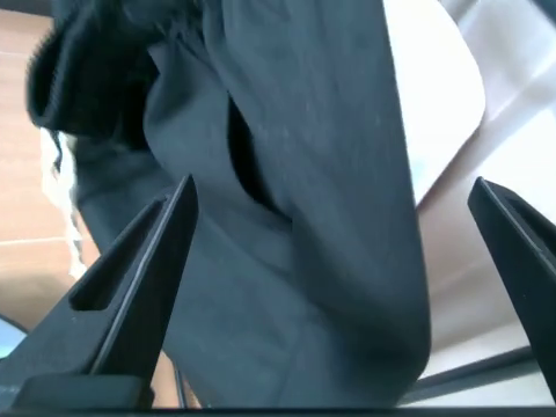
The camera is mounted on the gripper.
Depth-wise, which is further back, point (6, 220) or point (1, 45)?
point (1, 45)
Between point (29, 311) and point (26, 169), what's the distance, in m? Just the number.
0.454
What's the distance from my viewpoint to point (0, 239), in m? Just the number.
1.101
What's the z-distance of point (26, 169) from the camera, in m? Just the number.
1.223
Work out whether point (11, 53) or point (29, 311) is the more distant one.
point (11, 53)
